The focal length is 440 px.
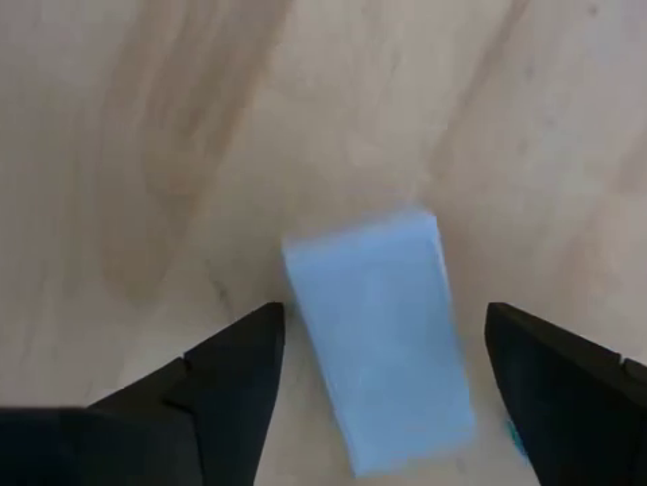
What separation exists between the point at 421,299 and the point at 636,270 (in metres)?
0.08

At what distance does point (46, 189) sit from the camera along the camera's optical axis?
0.10m

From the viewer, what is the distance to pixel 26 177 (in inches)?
3.69

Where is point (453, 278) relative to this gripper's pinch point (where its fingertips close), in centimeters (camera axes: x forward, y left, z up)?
(0.9, -2.1, 0.9)

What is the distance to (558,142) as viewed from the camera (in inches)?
4.35

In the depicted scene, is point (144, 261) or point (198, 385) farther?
point (144, 261)

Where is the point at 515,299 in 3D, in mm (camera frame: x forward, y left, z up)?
(123, -56, -16)

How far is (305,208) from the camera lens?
10.5 centimetres

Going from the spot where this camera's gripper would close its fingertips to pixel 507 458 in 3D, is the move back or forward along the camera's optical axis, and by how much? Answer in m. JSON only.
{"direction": "forward", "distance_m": 0.033}

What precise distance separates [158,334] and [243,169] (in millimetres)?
46

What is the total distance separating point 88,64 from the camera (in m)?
0.09

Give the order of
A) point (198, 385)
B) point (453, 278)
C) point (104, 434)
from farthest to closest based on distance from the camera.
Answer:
point (453, 278), point (198, 385), point (104, 434)

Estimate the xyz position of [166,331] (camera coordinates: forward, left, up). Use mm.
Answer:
(109, 39, -22)

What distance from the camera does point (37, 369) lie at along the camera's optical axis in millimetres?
107

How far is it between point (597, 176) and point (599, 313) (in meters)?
0.04

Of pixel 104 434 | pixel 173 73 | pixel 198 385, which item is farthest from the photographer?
pixel 173 73

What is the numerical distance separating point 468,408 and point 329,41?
9.3cm

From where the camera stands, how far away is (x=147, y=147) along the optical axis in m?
0.10

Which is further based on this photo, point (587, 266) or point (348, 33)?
point (587, 266)

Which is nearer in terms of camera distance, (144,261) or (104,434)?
(104,434)

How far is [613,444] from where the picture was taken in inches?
2.39

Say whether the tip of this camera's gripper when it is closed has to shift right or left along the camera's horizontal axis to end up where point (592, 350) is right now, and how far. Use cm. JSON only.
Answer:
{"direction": "right", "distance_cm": 3.3}

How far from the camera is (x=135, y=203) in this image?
0.10 meters

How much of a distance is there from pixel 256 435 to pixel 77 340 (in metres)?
0.05

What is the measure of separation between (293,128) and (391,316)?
48mm

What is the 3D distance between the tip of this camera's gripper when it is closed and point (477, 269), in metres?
0.03

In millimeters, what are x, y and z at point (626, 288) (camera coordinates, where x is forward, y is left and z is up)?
(129, -93, -14)
